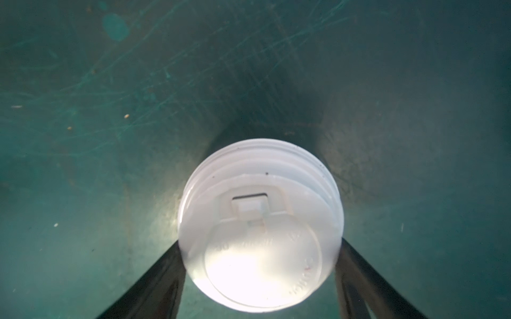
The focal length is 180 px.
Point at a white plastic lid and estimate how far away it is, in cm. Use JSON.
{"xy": [261, 216], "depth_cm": 8.5}
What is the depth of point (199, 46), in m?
0.095
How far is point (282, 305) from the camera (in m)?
0.095
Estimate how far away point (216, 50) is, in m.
0.095
